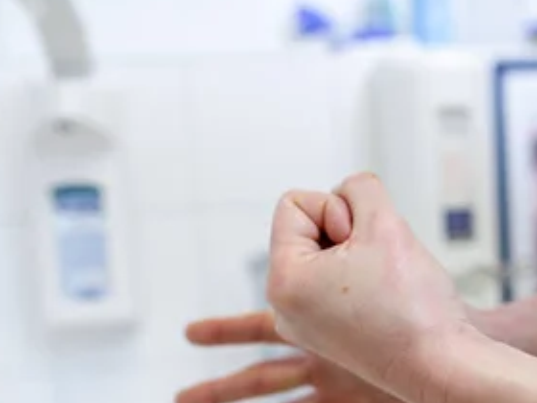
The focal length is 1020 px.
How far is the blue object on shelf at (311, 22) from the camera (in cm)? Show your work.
Endpoints: (294, 24), (332, 24)
Physical size ~ 3.5 cm
Apparent size = 332 - 294 = 38 px
Depth = focal length * physical size / apparent size = 1020 * 3.5 / 38 = 93.9 cm
